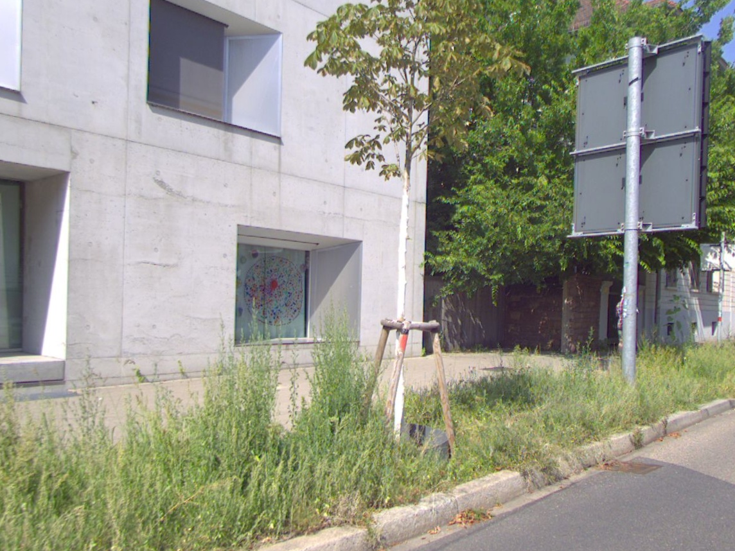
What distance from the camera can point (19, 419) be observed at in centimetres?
706

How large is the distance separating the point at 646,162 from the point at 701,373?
374 centimetres

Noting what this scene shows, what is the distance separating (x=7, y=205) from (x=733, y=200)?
1657 cm

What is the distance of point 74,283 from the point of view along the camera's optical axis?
9292mm

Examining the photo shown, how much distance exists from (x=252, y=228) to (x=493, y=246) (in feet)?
26.9

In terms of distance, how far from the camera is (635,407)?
7.68 metres

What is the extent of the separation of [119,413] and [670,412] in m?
6.86

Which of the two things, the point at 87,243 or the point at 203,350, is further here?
the point at 203,350

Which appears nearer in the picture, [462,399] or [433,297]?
[462,399]

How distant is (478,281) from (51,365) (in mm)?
10664

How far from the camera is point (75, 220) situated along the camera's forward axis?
366 inches

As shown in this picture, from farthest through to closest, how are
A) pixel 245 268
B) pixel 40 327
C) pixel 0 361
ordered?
pixel 245 268 → pixel 40 327 → pixel 0 361

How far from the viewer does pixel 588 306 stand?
59.9 ft

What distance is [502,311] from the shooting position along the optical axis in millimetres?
19263

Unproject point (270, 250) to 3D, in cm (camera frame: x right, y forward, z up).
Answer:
(-193, 1277, 49)

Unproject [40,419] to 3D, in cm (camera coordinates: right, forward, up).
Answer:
(-370, 709, -157)

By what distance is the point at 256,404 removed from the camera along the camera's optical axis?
8.48m

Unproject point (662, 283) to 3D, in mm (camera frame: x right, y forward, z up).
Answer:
(10157, 22121, -278)

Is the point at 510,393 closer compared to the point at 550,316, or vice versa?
the point at 510,393

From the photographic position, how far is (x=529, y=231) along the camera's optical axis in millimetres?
15566

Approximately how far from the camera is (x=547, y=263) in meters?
15.9

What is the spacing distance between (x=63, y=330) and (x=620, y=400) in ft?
25.2

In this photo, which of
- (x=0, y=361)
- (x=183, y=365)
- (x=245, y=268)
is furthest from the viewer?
(x=245, y=268)
